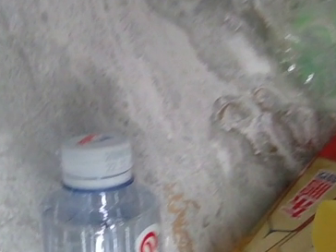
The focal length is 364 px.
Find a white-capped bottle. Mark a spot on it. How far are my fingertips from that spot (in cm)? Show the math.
Where the fingertips would meet: pixel (132, 220), depth ≈ 9.3 cm
White-capped bottle: pixel (97, 222), depth ≈ 14.8 cm
Ahead = object depth − fingertip depth = 14.8 − 9.3 = 5.5 cm
Right of the fingertips ≈ -1.4 cm
Down from the fingertips ≈ 2.2 cm
Total distance = √(ahead² + right² + down²) = √(5.5² + (-1.4)² + 2.2²) = 6.1 cm
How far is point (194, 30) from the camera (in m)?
0.207
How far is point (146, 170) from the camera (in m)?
0.204
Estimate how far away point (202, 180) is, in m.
0.215
